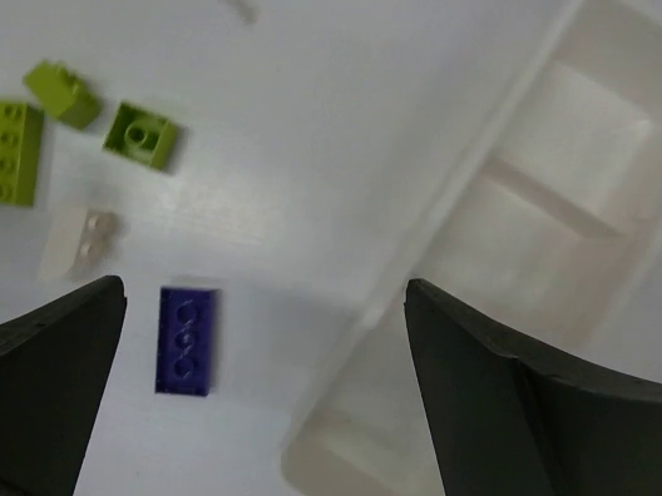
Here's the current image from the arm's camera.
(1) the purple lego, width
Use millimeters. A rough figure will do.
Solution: 31 millimeters
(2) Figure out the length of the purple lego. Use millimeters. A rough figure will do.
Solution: 62 millimeters
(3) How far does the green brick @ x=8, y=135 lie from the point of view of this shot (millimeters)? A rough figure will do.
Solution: 291 millimeters
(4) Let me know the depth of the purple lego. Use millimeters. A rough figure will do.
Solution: 292 millimeters
